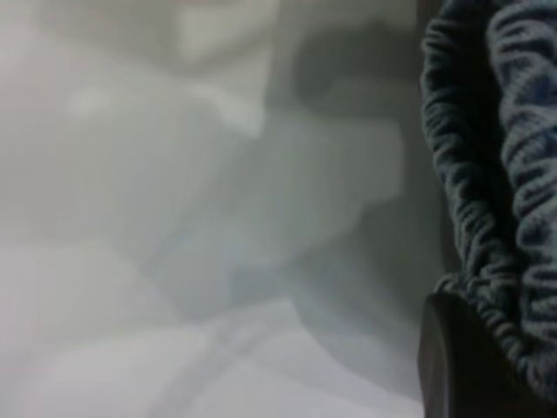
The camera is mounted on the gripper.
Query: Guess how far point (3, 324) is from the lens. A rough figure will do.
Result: Around 151 mm.
